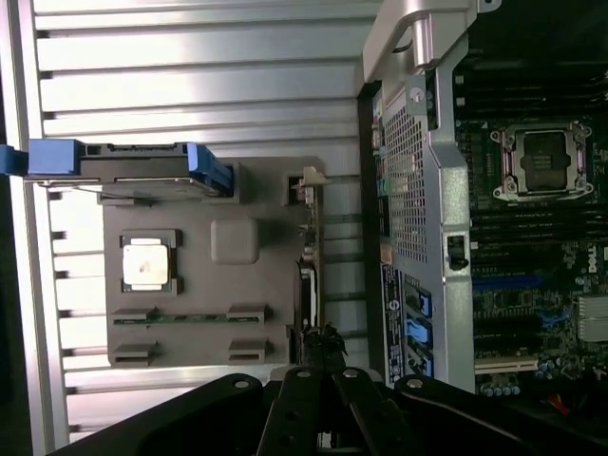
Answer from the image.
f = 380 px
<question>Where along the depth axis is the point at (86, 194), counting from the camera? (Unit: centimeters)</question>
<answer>37.4</answer>
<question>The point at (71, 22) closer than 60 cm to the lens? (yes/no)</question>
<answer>Yes</answer>
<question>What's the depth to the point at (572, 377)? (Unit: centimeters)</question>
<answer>37.0</answer>
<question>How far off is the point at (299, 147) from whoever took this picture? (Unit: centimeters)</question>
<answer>37.8</answer>
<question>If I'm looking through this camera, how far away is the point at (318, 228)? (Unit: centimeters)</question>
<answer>30.3</answer>
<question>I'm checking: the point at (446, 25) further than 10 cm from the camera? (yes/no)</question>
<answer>Yes</answer>
